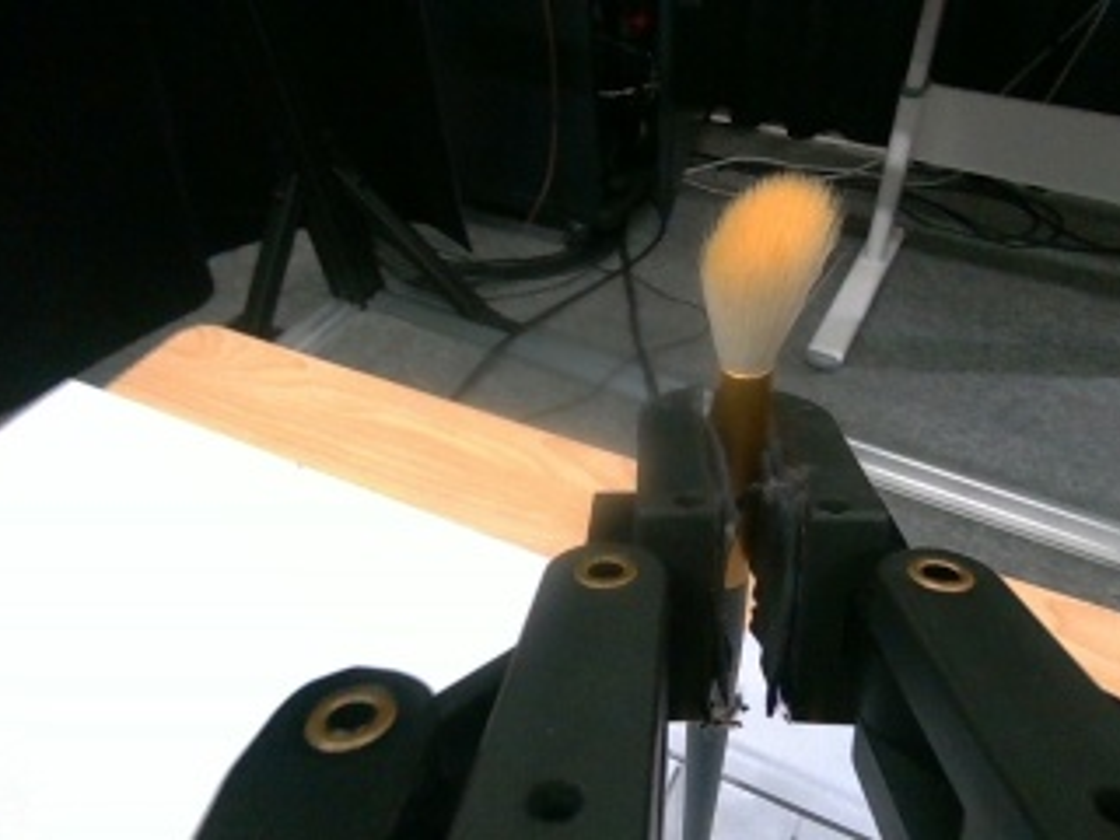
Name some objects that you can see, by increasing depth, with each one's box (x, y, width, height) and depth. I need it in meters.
black tripod stand: [234, 0, 280, 336]; 1.474 m
black cable: [444, 231, 176, 53]; 1.685 m

